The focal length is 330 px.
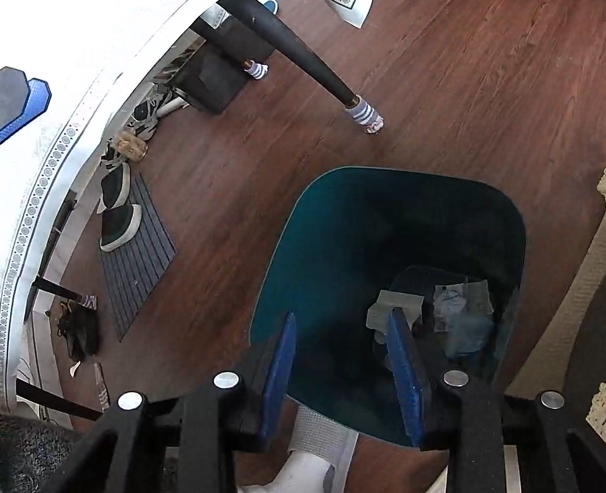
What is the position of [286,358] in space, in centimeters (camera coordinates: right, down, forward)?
(-0.6, 3.5, 10.0)

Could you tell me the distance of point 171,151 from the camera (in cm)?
114.9

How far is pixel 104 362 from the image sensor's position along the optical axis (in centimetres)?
100.3

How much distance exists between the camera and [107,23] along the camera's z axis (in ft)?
0.79

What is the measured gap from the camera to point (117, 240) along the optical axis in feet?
3.52

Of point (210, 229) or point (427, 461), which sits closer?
point (427, 461)

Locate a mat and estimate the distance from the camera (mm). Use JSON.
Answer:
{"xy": [138, 240], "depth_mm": 1065}

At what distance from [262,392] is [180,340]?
805mm

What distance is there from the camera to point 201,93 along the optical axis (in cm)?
94.9

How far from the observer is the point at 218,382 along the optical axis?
0.08 metres

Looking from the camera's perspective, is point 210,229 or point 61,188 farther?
point 210,229

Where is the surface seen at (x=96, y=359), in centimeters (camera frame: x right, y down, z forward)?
(-81.0, 43.8, 104.2)

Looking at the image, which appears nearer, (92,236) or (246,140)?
(246,140)

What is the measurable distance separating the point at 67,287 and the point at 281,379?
1.90 meters

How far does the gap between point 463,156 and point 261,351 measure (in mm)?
581

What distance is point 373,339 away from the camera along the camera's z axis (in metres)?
0.50

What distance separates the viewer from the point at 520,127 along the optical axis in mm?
497

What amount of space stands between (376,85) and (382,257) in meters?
0.47
